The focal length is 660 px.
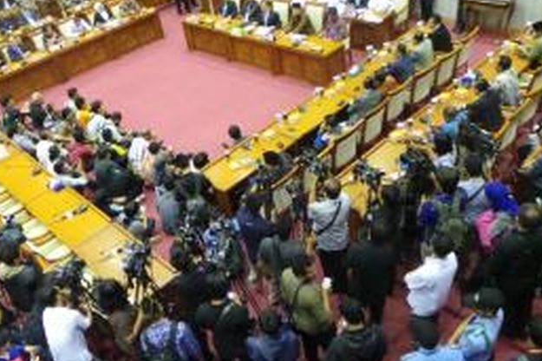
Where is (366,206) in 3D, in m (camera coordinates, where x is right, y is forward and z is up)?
(1.15, 7.91, -0.32)

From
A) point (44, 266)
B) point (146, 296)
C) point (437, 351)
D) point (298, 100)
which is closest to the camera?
point (437, 351)

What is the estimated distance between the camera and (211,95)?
13758mm

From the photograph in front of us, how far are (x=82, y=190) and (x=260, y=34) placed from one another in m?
5.62

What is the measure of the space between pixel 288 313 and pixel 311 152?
326cm

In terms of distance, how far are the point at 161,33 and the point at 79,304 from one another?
11.8 m

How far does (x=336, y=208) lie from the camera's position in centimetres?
684

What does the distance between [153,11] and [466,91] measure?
9.07 meters

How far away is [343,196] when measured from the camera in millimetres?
6915

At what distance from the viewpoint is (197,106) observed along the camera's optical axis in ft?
44.1

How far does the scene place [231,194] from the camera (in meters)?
9.52

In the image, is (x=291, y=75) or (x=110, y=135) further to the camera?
(x=291, y=75)

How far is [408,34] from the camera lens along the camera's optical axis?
41.0ft

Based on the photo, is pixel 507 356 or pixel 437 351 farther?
pixel 507 356

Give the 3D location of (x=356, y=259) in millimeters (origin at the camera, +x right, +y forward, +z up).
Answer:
(807, 6181, -738)

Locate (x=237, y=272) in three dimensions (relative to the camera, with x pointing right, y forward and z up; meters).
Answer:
(-0.39, 7.52, -1.06)

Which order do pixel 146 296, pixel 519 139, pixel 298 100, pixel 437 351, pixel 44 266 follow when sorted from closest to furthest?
pixel 437 351, pixel 146 296, pixel 44 266, pixel 519 139, pixel 298 100

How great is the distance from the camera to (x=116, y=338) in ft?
20.5

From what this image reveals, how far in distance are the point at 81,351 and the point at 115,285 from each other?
0.78 metres

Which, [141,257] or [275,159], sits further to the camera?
[275,159]

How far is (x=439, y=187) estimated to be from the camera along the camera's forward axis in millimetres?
6952

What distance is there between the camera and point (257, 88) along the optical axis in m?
13.6

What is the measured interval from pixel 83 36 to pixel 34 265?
9553mm
